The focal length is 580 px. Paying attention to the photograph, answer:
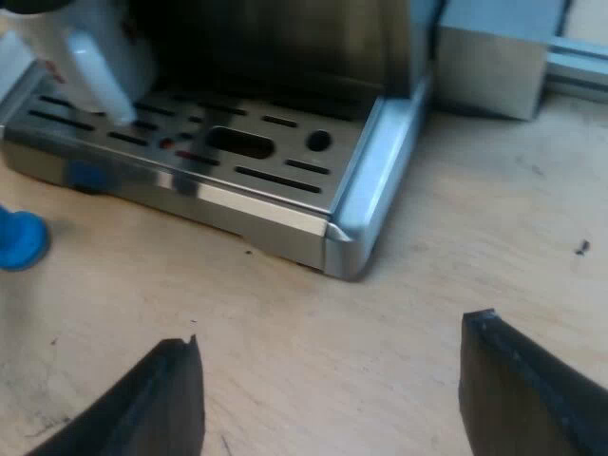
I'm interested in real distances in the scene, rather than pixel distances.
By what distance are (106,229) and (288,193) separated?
17.1 cm

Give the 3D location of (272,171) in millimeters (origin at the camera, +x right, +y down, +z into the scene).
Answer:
(-28, -46, 402)

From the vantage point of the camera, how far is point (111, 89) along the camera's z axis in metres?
0.383

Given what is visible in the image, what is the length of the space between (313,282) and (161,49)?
0.226 m

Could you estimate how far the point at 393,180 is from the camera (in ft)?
1.343

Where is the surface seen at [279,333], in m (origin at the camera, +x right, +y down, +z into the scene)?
(-0.023, 0.067, 0.406)

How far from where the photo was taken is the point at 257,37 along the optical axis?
1.417 ft

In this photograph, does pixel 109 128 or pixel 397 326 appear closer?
pixel 397 326

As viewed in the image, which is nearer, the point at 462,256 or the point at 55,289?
the point at 462,256

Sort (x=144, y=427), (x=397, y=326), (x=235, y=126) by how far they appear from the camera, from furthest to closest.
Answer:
(x=235, y=126)
(x=397, y=326)
(x=144, y=427)

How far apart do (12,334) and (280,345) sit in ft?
0.670

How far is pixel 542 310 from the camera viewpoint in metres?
0.387

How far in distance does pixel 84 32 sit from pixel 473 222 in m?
0.295

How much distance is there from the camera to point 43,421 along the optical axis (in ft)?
1.312

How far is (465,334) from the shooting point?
0.115m

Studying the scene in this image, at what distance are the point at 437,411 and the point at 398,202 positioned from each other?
6.18 inches

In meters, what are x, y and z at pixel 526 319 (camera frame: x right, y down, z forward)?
(0.141, 0.054, 0.385)

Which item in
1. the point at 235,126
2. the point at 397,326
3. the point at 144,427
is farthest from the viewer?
the point at 235,126

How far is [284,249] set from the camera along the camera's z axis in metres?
0.409

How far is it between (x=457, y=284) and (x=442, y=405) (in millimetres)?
84

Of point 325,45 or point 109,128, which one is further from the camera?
point 109,128

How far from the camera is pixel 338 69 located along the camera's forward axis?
0.426m

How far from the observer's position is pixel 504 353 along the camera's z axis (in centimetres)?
9.8
